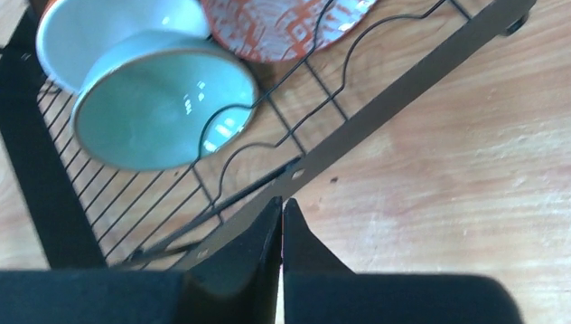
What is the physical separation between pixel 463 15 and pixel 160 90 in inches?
8.29

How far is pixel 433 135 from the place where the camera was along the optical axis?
0.794 ft

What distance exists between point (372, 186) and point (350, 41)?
0.336ft

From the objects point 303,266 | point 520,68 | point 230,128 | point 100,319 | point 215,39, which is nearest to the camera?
point 100,319

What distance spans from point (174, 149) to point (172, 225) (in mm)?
92

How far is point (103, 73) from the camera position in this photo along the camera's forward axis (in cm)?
22.0

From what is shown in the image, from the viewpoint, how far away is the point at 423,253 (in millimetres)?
247

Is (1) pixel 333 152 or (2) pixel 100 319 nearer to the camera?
(2) pixel 100 319

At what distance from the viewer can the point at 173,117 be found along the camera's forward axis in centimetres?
30.4

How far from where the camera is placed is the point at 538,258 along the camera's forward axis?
0.701 ft

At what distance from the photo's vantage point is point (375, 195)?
0.26m

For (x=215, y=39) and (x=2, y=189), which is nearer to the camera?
(x=215, y=39)

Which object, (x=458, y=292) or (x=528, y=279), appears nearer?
(x=458, y=292)

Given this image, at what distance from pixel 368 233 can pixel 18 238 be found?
477 mm

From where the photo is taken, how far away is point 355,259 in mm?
272

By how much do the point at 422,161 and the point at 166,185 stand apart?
0.770 ft

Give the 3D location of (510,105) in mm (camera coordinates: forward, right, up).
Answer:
(219, 131, 33)

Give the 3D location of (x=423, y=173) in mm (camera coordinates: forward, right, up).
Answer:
(246, 88, -7)

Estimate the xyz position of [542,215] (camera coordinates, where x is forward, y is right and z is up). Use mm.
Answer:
(212, 144, -30)

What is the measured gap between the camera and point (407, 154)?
0.822ft

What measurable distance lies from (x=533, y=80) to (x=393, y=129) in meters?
0.09

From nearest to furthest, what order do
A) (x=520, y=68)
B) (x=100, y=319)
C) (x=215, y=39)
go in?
1. (x=100, y=319)
2. (x=520, y=68)
3. (x=215, y=39)

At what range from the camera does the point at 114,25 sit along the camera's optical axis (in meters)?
0.27
